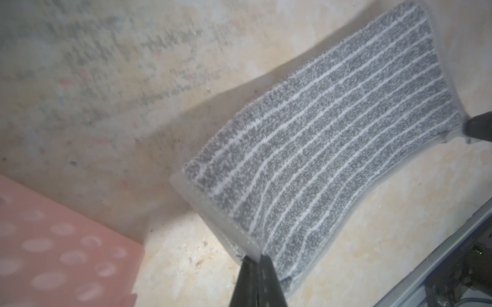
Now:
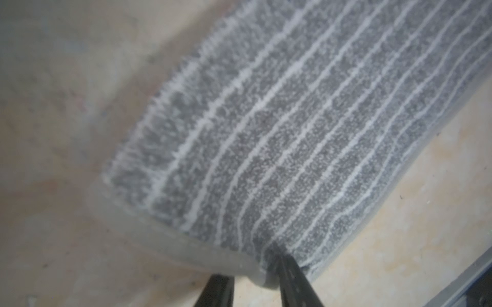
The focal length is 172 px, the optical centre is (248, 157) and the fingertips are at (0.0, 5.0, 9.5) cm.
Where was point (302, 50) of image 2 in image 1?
[287, 118]
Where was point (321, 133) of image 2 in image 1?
[295, 167]
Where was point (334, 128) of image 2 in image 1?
[303, 166]
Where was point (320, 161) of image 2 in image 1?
[295, 186]
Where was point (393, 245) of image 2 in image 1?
[357, 236]
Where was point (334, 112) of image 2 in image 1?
[304, 157]
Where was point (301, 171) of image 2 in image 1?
[284, 189]
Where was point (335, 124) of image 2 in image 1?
[304, 164]
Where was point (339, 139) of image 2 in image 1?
[306, 174]
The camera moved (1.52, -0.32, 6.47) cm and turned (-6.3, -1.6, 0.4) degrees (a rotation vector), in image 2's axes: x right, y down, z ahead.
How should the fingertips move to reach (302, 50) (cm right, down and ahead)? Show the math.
Match in image 1: (287, 118)
Lens distortion: small
With the camera's turn undone = (287, 118) rotated by (6.3, 1.6, -0.4) degrees = (293, 97)
Shift in y = 97 - 50 = 47 px
Pixels from centre = 97 - 157 = -60 px
Depth = (focal length * move down - pixels from centre * move ahead) / shift = (172 * (-0.32) - (-60) * 6.47) / 47 = (-55.04 - (-388.2)) / 47 = 333.16 / 47 = 7.1 cm
Right of the camera: about 2.2 cm
Down from the camera: about -4.1 cm
Offset = (right, down, depth) - fingertips = (2.2, -4.1, 7.1) - (0.0, 5.0, 9.5) = (2.2, -9.1, -2.4) cm
Would the fingertips close on that exact spot? no
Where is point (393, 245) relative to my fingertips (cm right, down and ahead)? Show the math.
Match in image 1: (357, 236)
Lens distortion: small
With the camera's turn undone = (357, 236) rotated by (6.3, 1.6, -0.4) degrees = (359, 215)
Shift in x = 359 - 393 = -34 px
Pixels from centre = 359 - 248 = 111 px
Depth = (focal length * move right - pixels from centre * move ahead) / shift = (172 * 1.52 - 111 * 6.47) / (-34) = (261.44 - 718.17) / (-34) = -456.73 / (-34) = 13.4 cm
Right of the camera: about 11.3 cm
Down from the camera: about 6.4 cm
Offset = (right, down, depth) - fingertips = (11.3, 6.4, 13.4) - (0.0, 5.0, 9.5) = (11.3, 1.4, 3.9) cm
Would the fingertips close on that exact spot? no
